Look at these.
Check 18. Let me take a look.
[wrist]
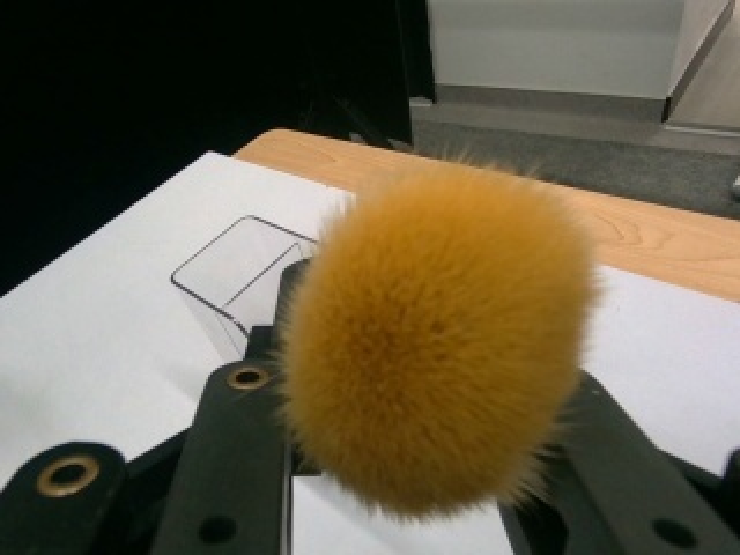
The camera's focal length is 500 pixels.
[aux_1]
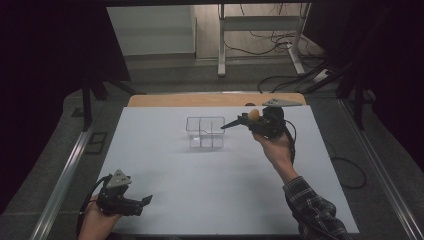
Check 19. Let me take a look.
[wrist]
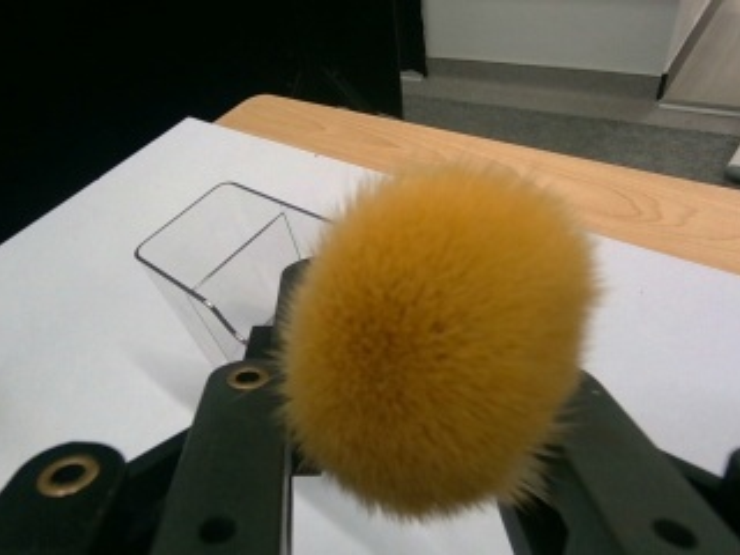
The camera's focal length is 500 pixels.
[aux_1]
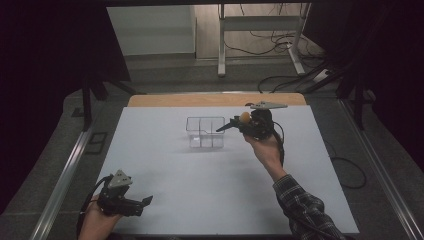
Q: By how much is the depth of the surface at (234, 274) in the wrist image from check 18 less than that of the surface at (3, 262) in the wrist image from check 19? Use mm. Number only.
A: 122
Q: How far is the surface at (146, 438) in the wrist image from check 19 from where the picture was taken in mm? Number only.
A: 269
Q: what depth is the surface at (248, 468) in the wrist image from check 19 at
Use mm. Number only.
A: 59
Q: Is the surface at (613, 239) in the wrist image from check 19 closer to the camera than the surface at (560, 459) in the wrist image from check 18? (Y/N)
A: N
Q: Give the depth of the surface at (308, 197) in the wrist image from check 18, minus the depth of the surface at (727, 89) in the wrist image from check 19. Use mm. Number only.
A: -1076
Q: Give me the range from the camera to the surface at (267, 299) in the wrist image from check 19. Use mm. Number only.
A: 244
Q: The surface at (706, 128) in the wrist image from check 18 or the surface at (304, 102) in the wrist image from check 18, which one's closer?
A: surface at (304, 102) in the wrist image from check 18
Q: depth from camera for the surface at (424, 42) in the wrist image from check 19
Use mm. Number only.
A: 1912
